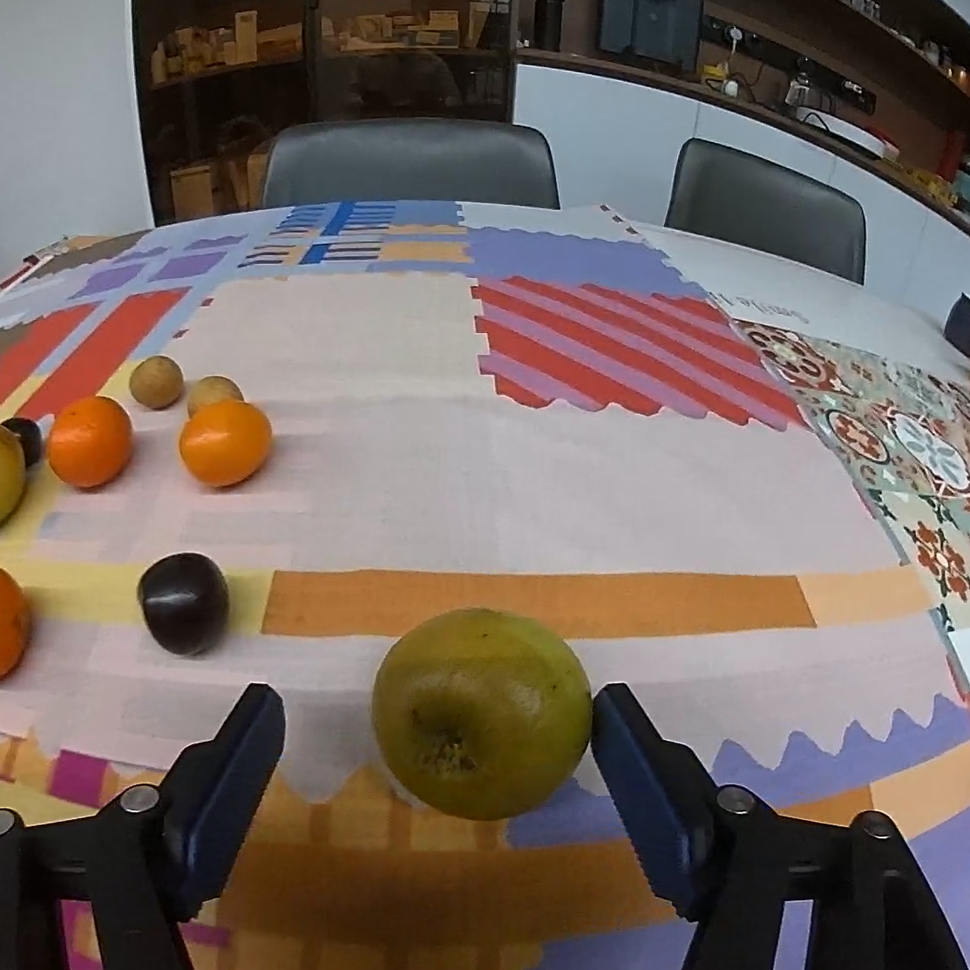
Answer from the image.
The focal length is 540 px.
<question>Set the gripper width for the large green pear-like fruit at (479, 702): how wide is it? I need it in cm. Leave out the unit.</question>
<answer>4.6</answer>
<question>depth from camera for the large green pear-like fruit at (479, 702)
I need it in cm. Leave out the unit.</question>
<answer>9.9</answer>
